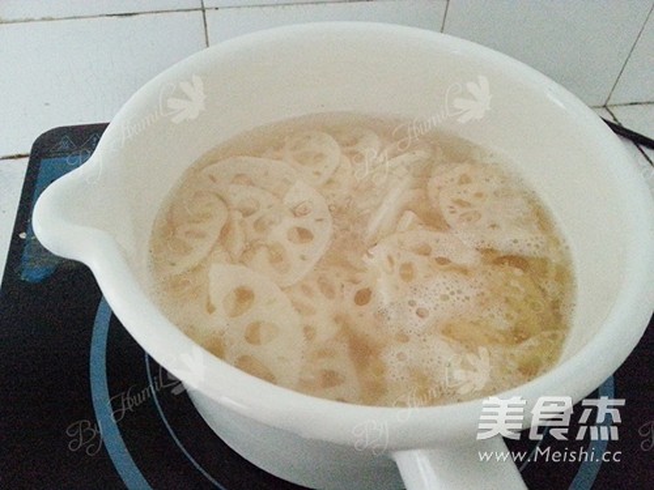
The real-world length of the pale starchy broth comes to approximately 16.4 centimetres.
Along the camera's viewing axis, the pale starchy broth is 40.3 centimetres out.
